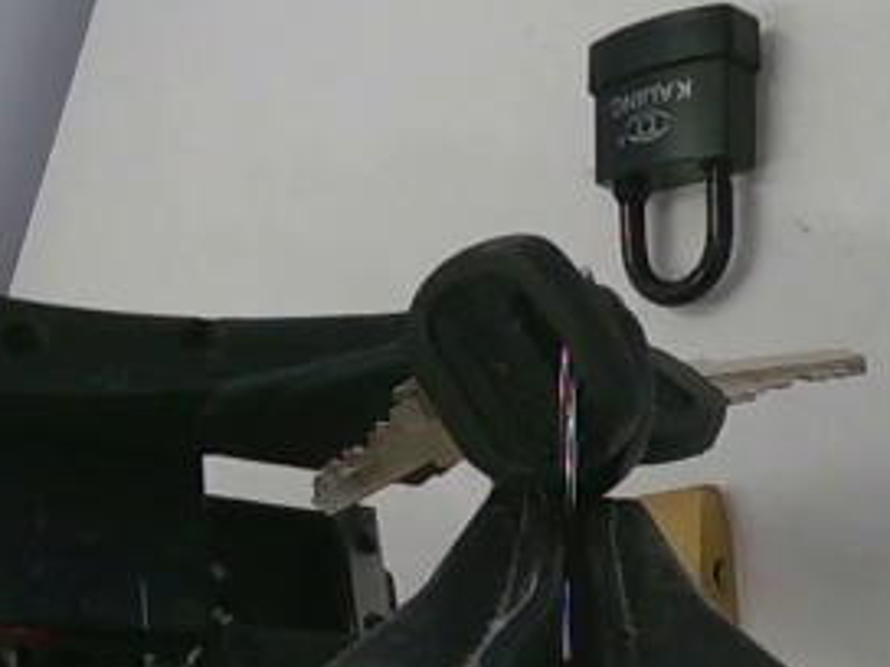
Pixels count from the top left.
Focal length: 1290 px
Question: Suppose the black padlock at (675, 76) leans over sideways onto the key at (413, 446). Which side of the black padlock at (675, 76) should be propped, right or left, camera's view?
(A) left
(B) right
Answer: (A)

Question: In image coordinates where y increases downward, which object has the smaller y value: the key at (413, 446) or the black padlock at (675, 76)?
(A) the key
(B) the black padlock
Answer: (B)

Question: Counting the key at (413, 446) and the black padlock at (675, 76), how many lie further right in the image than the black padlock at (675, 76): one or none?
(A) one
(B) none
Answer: (B)

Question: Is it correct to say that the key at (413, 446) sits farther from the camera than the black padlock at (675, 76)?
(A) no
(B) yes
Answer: (A)

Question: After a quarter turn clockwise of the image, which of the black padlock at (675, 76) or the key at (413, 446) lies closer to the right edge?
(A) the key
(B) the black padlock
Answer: (B)

